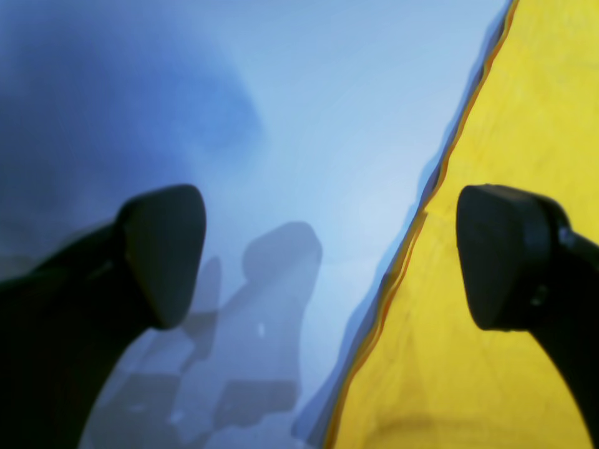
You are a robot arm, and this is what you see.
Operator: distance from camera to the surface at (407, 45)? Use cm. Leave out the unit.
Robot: 19.7
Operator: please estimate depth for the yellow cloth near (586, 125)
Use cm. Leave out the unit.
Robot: 21.5
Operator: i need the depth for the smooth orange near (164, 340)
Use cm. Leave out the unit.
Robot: no smooth orange visible
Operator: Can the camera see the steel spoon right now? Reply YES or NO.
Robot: NO
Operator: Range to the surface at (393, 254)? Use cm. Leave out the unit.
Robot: 18.6
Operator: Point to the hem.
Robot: (431, 194)
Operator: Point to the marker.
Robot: not in view
